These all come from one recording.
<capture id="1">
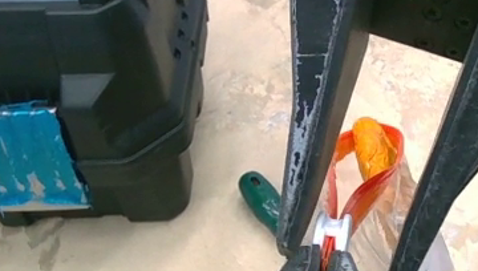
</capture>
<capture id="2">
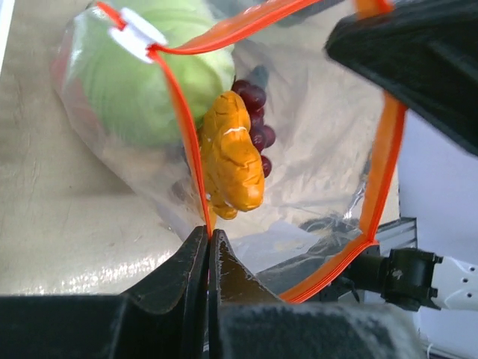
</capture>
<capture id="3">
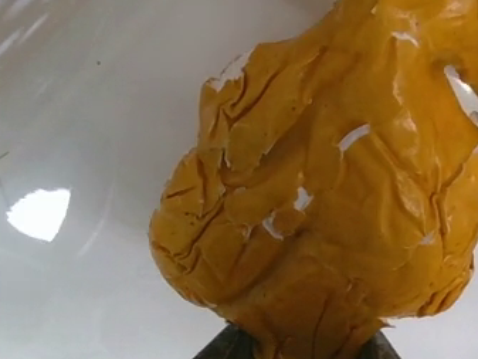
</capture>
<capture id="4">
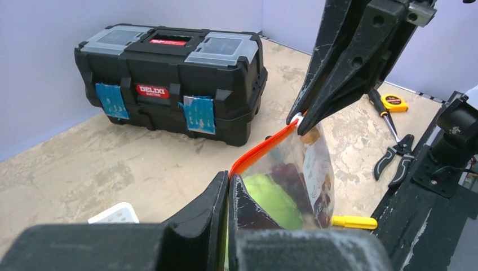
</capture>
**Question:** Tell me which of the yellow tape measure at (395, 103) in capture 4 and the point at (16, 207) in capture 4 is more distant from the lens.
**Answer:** the yellow tape measure at (395, 103) in capture 4

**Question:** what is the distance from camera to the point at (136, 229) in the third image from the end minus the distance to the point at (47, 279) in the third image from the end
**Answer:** 5.6 cm

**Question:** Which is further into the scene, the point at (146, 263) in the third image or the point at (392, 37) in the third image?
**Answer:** the point at (146, 263) in the third image

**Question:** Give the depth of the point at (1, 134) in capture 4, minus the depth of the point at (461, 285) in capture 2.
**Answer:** 15.4 cm

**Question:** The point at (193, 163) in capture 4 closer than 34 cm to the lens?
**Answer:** nope

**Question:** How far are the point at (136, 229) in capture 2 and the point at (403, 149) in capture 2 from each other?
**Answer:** 68.8 cm

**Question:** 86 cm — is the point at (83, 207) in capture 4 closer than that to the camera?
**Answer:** yep

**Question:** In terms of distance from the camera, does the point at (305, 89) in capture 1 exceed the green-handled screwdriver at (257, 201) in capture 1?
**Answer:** nope

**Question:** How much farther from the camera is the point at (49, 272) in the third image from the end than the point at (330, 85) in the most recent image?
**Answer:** 6.6 cm

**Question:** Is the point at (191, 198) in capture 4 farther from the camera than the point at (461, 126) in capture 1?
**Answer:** yep

